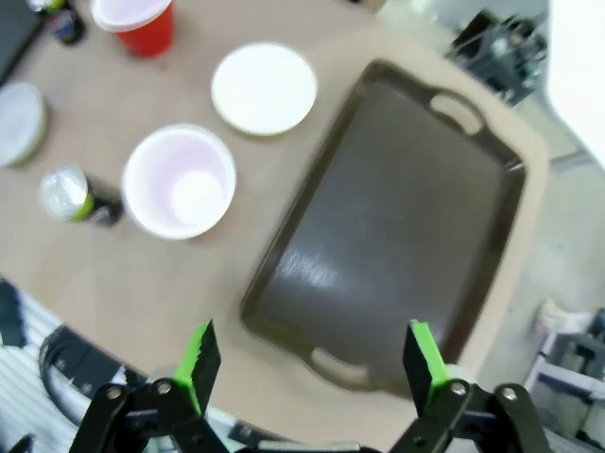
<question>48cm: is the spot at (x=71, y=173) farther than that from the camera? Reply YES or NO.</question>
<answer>NO.</answer>
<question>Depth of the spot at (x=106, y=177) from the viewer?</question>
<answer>Roughly 36.7cm.</answer>
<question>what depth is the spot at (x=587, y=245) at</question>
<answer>Roughly 160.3cm.</answer>
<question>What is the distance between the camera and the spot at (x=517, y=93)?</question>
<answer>Roughly 119.0cm.</answer>
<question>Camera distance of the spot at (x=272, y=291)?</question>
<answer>Roughly 39.4cm.</answer>
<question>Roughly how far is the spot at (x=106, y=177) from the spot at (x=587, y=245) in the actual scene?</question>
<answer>Roughly 235.5cm.</answer>
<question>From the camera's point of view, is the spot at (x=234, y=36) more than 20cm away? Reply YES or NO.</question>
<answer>YES.</answer>
